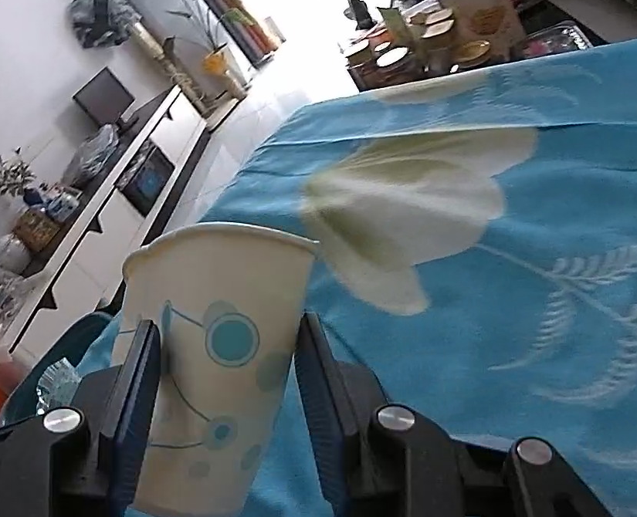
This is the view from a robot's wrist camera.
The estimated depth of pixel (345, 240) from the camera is 11 inches.
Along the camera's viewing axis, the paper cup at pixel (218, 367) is 4 inches out.
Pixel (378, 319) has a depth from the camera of 9 inches.
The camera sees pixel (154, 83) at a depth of 119 inches.
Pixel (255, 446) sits 4 inches from the camera.
